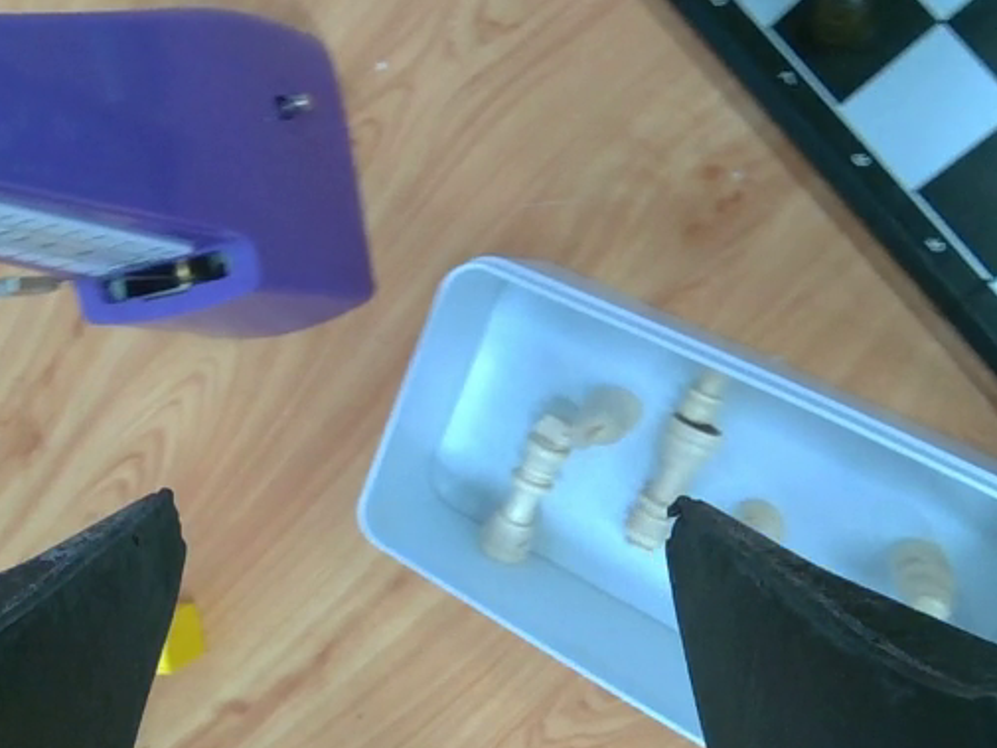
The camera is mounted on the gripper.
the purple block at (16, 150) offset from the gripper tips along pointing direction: 3.9 in
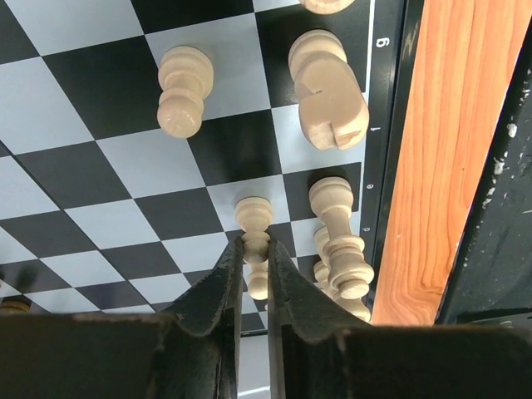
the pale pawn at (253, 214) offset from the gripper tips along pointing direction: 0.4 in
